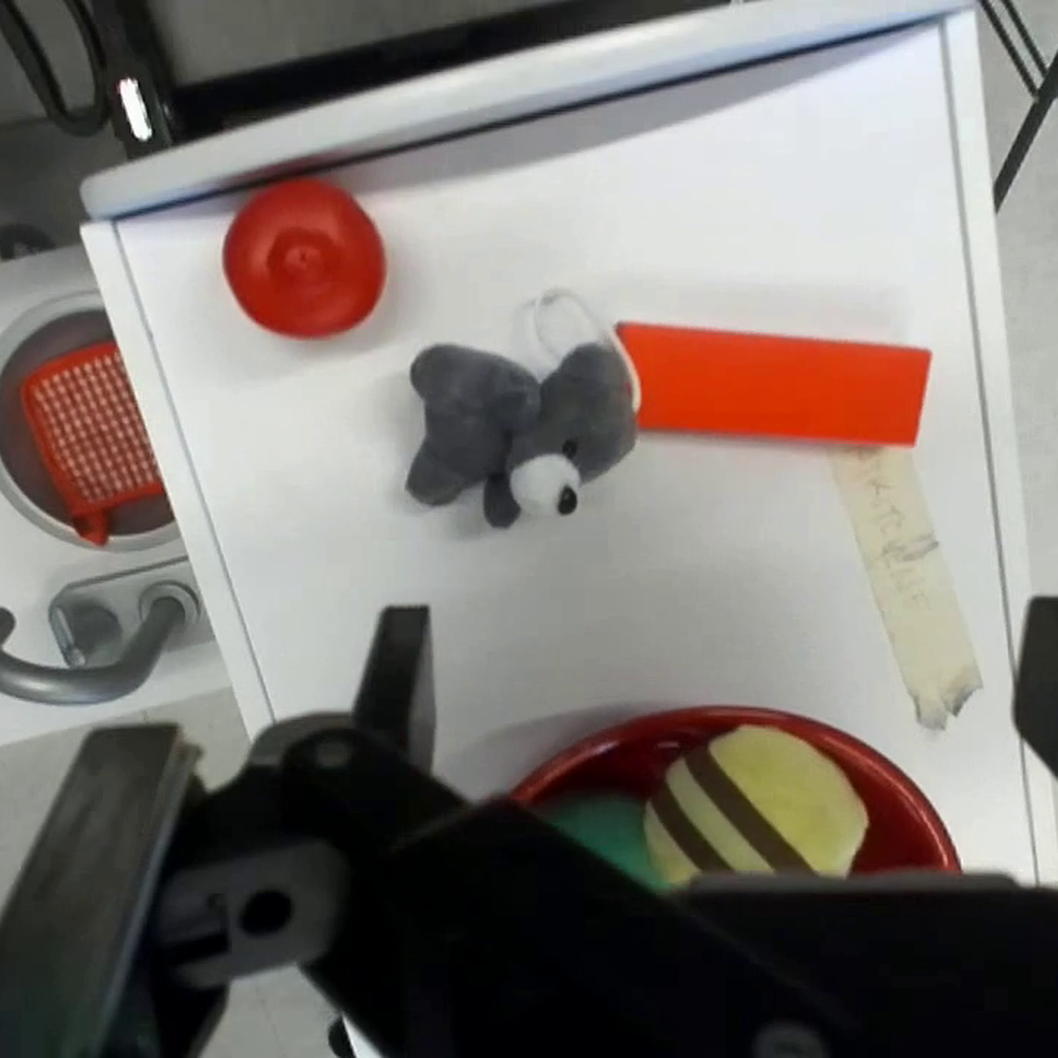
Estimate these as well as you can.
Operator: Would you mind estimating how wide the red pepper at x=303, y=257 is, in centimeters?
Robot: 3.8 cm
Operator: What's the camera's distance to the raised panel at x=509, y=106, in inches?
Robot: About 10.1 in.
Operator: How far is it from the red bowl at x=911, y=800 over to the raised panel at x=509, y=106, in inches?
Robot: About 8.7 in, straight-line.
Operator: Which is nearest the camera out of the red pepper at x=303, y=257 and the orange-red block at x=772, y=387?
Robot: It's the red pepper.
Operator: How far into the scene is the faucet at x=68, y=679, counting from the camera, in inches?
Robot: 22.0 in or so.
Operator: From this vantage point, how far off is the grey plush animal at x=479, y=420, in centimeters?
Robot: The camera is 29.2 cm from the grey plush animal at x=479, y=420.
